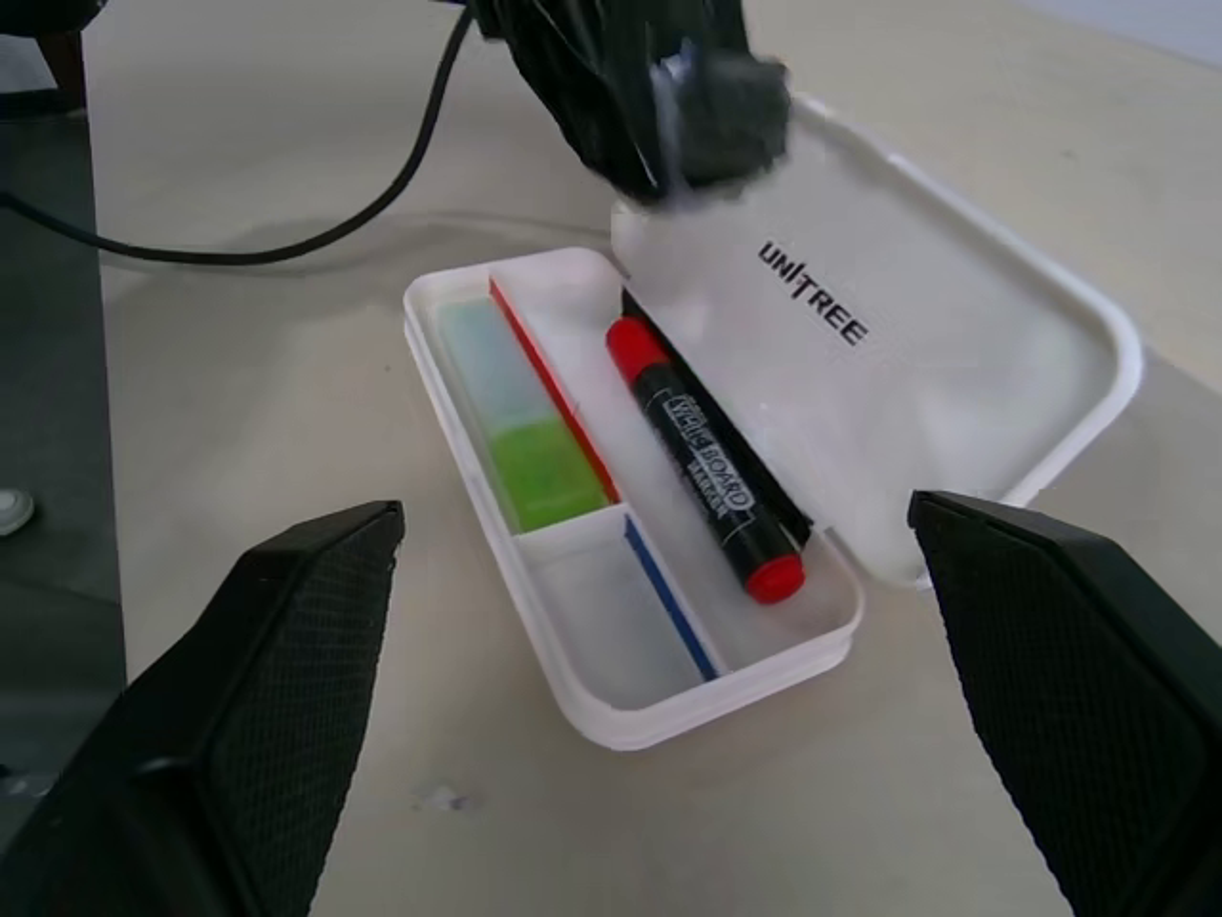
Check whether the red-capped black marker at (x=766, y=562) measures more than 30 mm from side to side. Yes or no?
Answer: no
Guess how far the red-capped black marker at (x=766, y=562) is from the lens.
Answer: Close to 19.0 cm.
